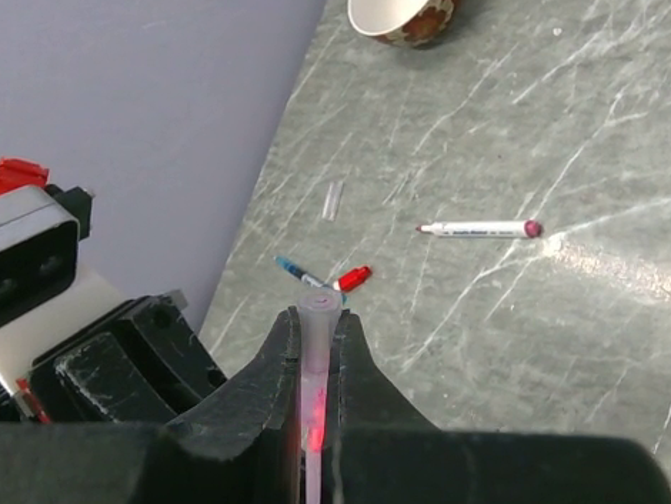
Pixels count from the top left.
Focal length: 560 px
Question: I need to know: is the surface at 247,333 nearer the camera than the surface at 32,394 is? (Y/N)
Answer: N

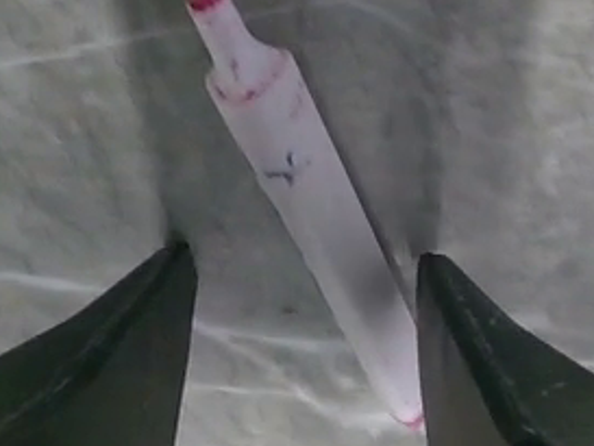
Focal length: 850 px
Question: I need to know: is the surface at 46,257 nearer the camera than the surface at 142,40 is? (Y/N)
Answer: N

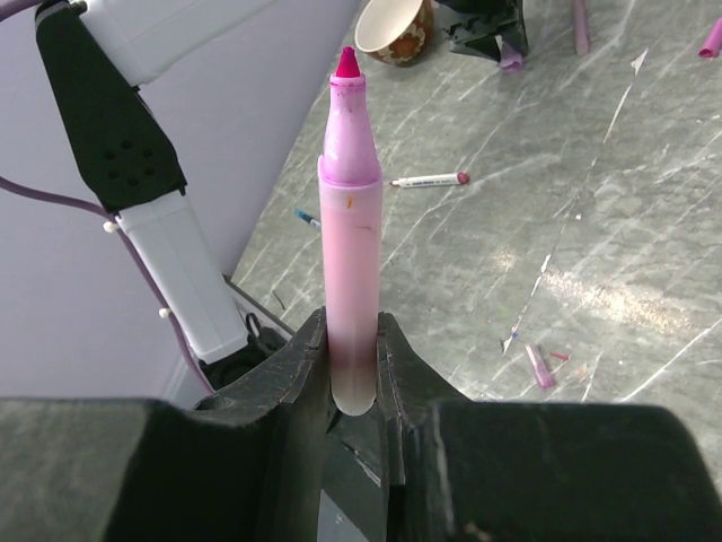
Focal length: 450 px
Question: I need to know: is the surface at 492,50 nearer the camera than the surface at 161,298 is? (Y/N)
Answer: N

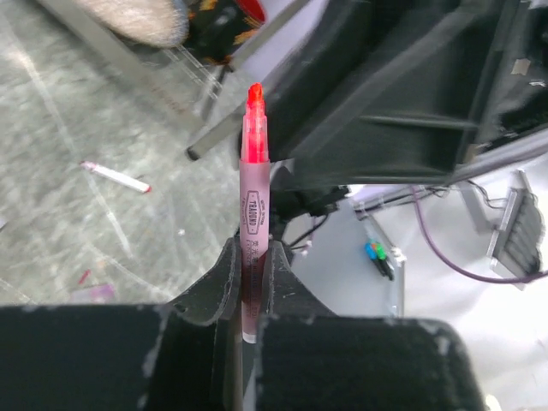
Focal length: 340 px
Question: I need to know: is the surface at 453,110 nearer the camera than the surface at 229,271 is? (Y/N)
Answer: N

